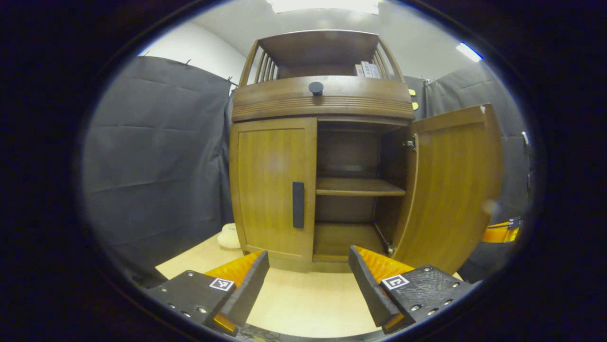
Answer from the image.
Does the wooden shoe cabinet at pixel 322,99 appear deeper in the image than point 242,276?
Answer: Yes
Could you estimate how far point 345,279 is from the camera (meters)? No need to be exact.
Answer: Depth: 0.41 meters.
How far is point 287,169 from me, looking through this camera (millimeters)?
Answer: Point 287,169 sits about 406 millimeters away.
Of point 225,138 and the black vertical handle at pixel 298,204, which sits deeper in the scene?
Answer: Point 225,138, by depth.
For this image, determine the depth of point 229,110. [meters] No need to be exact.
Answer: 1.10 meters.
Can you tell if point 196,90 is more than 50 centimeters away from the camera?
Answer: Yes
